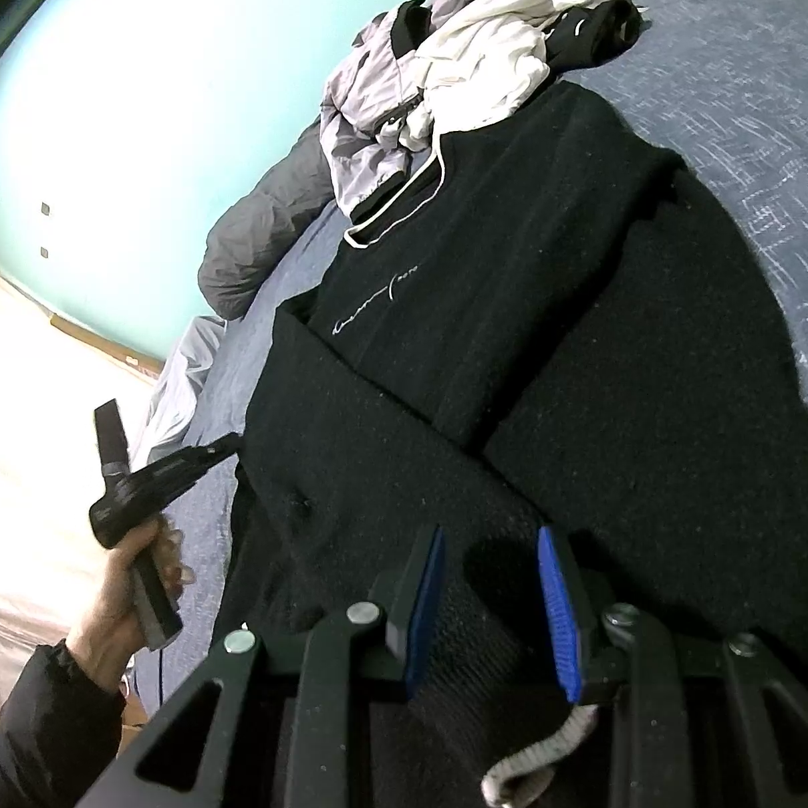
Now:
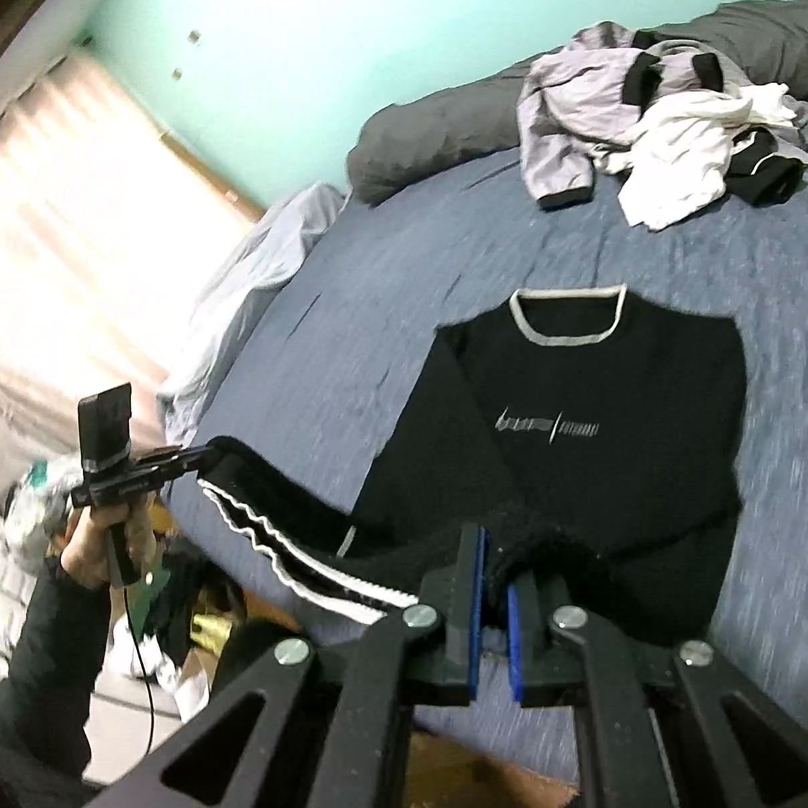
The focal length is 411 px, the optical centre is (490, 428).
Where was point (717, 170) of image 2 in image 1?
[530, 56]
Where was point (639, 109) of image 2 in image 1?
[415, 51]
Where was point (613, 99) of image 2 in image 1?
[387, 60]
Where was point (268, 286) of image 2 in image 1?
[171, 440]
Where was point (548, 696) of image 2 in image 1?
on the gripper
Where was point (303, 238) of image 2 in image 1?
[190, 378]
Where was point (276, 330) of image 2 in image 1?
hidden
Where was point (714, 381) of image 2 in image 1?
[630, 245]
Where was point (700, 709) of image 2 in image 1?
on the gripper
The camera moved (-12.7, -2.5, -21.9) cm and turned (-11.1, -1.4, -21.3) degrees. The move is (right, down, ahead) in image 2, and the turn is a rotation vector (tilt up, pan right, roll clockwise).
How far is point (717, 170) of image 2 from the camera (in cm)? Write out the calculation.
In image 1: (530, 56)
Lens distortion: too large to triangulate
Depth ~ 42.6 cm
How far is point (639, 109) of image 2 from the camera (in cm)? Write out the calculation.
In image 1: (415, 51)
Lens distortion: too large to triangulate
Depth ~ 46.6 cm
